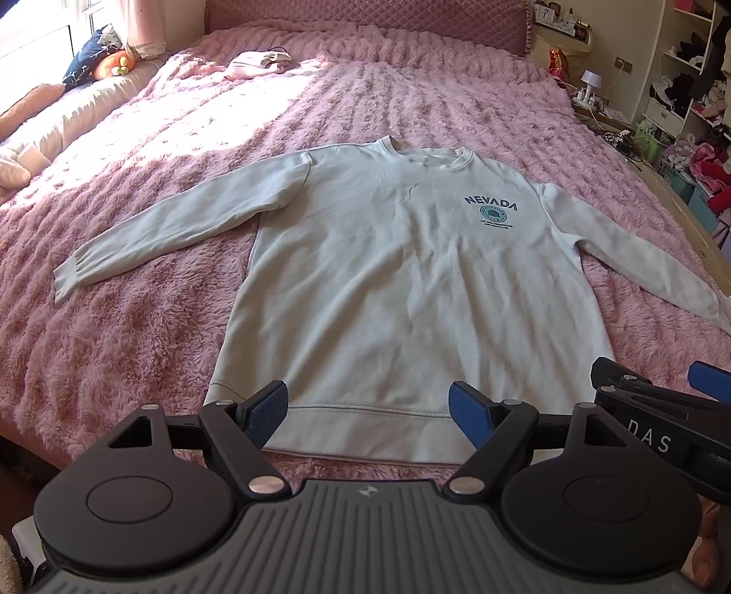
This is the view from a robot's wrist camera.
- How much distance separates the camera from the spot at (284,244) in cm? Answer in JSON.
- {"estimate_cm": 43.0}
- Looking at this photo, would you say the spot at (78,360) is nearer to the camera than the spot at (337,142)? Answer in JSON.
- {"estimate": true}
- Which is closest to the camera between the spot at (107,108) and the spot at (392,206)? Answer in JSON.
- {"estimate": "spot at (392,206)"}
